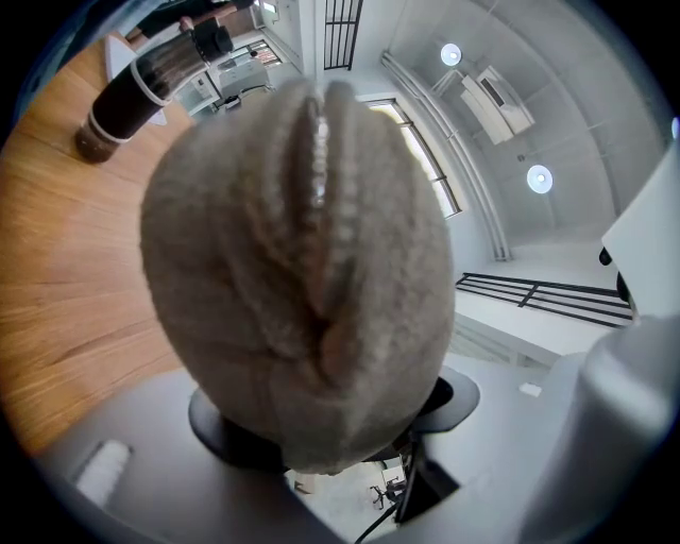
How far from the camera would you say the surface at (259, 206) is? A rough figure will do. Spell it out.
Six centimetres.

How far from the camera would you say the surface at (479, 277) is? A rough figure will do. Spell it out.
Two hundred eighty-five centimetres.

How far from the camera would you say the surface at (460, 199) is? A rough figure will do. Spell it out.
Three hundred thirty centimetres.

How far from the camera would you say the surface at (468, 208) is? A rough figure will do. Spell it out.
Three hundred eighteen centimetres.

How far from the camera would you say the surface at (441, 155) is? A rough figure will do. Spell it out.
Three hundred nine centimetres.

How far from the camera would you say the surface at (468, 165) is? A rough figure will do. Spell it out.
Two hundred eighty-two centimetres.

